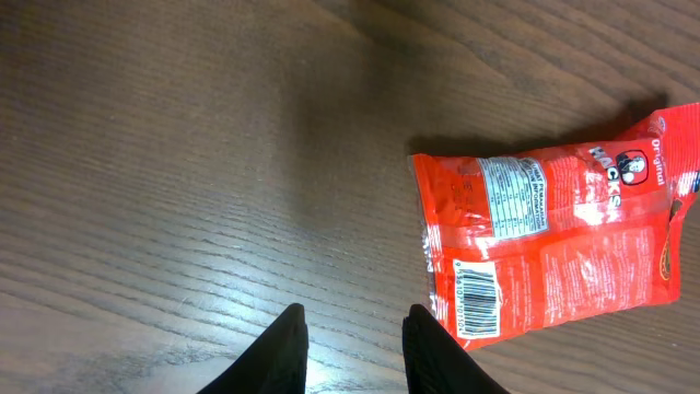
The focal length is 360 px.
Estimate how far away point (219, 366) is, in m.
0.192
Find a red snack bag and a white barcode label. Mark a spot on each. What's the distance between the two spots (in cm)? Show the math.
Red snack bag: at (555, 219), depth ~ 18.0 cm
White barcode label: at (477, 290), depth ~ 18.2 cm
Offset across the image ~ 5.3 cm
Depth offset = 18.2 - 18.0 = 0.2 cm
Total distance = sqrt(offset across the image**2 + depth offset**2) = sqrt(5.3**2 + 0.2**2) = 5.3 cm
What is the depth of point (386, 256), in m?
0.200
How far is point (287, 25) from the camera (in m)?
0.185
